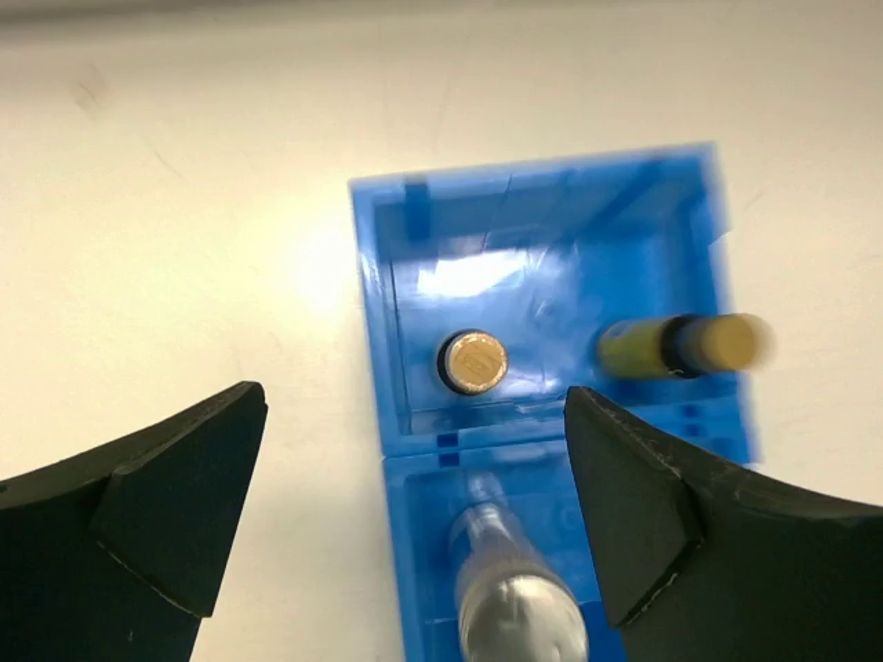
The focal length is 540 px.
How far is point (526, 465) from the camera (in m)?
0.409
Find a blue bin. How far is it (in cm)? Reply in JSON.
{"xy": [531, 254], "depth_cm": 42.2}
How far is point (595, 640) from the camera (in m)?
0.368
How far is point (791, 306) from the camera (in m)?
0.424
